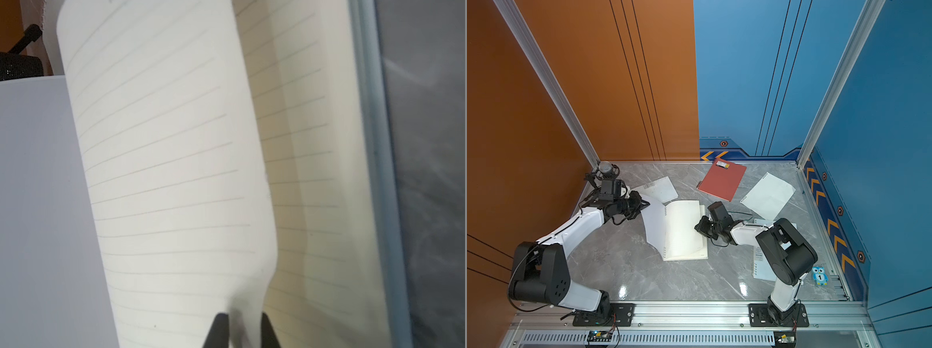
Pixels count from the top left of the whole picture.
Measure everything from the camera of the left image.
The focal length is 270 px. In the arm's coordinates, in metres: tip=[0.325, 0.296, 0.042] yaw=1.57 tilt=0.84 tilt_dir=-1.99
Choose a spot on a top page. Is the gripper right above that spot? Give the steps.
Top page: pixel (163, 126)
Where the gripper would land: (292, 294)
Gap right in the image ≈ -0.038 m
Gap up in the image ≈ 0.065 m
Image right, in the arm's axes = (cos(yaw), sin(yaw)) = (cos(1.57), sin(1.57)) = (0.001, 1.000)
Image up, in the arm's axes = (-sin(yaw), cos(yaw)) = (-1.000, 0.001)
Move = gap right × image right + gap up × image up = -0.038 × (0.001, 1.000) + 0.065 × (-1.000, 0.001) = (-0.065, -0.038) m
Target = tip + move = (0.325, 0.296) + (-0.065, -0.038) = (0.260, 0.258) m
Distance to move = √((-0.065)² + (-0.038)²) = 0.075 m
Lined up (within 0.02 m)? 0.075 ≥ 0.02, so no
